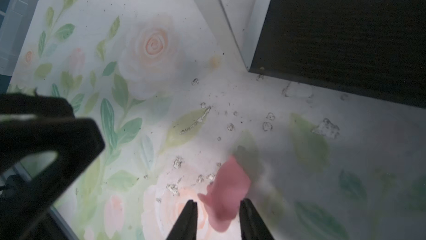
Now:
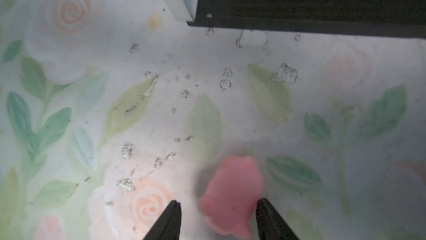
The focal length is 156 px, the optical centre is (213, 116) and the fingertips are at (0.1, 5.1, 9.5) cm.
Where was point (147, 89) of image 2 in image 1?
[201, 117]
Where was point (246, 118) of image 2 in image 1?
[282, 160]
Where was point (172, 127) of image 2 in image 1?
[216, 152]
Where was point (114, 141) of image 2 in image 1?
[169, 153]
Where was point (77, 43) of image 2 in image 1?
[153, 70]
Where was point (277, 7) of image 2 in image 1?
[326, 69]
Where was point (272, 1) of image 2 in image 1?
[323, 64]
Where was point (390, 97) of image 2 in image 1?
out of view
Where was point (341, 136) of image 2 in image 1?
[377, 201]
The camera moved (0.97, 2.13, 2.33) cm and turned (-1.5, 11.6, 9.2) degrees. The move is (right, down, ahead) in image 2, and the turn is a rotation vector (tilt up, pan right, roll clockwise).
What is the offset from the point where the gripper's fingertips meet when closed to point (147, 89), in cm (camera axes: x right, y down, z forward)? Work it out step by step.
Same point in image 1: (201, 117)
Lens distortion: small, but non-square pixels can throw off triangulation
Estimated depth ≈ 12.5 cm
Right of the camera ≈ -5.3 cm
Down from the camera ≈ -2.0 cm
From the fingertips = (right, down, depth) - fingertips = (-5.3, -2.0, 12.5) - (0.1, 5.1, 9.5) = (-5.4, -7.1, 3.0) cm
If I closed now, would that point be between the fingertips? no
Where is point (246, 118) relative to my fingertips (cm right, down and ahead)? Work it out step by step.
Same point in image 1: (282, 160)
Lens distortion: small, but non-square pixels can throw off triangulation
Estimated depth ≈ 11.1 cm
Right of the camera = (x - centre x) · depth / focal length = (246 - 213) · 11.1 / 156 = 2.3 cm
Down from the camera = (y - centre y) · depth / focal length = (118 - 116) · 11.1 / 156 = 0.1 cm
From the fingertips = (right, down, depth) - fingertips = (2.3, 0.1, 11.1) - (0.1, 5.1, 9.5) = (2.2, -5.0, 1.6) cm
If I closed now, would that point be between the fingertips? no
